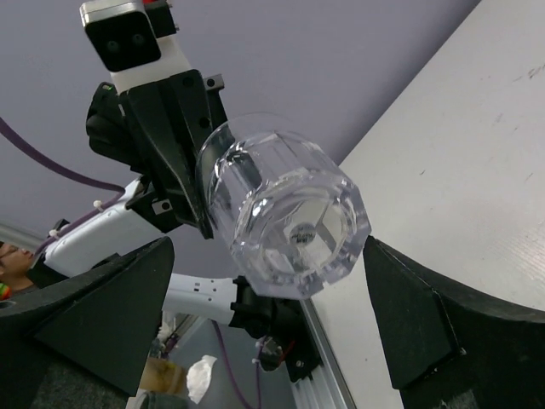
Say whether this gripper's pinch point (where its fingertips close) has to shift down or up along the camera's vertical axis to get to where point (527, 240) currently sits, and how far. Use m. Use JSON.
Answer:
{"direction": "down", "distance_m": 0.028}

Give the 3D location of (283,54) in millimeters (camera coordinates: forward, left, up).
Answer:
(695, -10, 309)

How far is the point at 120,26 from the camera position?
21.8cm

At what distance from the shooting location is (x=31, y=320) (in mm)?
66

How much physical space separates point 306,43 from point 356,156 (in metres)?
0.264

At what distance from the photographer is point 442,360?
0.076m

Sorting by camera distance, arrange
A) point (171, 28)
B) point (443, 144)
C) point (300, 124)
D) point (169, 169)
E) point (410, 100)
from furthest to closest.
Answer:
point (300, 124) > point (410, 100) > point (443, 144) > point (171, 28) > point (169, 169)

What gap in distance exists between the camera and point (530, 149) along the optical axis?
45.2 cm

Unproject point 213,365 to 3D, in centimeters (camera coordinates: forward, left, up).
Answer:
(80.0, 15.9, -39.3)

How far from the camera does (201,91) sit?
233 mm

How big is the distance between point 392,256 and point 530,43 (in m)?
0.623

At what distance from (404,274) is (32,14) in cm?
75.4

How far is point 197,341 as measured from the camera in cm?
92.6

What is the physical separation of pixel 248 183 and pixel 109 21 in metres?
0.157

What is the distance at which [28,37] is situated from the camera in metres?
0.590

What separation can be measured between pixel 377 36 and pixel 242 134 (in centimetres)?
66.9

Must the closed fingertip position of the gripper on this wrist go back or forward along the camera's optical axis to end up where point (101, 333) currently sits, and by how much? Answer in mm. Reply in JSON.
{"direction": "back", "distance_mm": 58}

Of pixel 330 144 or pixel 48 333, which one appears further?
pixel 330 144

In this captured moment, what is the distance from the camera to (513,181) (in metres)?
0.449

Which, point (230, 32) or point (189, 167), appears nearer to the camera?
point (189, 167)

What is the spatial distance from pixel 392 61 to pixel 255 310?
61.2 cm

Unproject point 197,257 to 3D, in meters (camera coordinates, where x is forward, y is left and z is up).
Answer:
(0.888, 0.216, -0.146)

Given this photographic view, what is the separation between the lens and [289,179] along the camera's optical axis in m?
0.139

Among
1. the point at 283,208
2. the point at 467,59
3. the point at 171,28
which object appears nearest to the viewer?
the point at 283,208

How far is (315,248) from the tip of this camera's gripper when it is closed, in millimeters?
22

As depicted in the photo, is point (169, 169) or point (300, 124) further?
point (300, 124)

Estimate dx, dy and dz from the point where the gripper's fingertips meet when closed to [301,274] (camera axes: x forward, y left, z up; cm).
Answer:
(0.3, -1.5, -1.4)
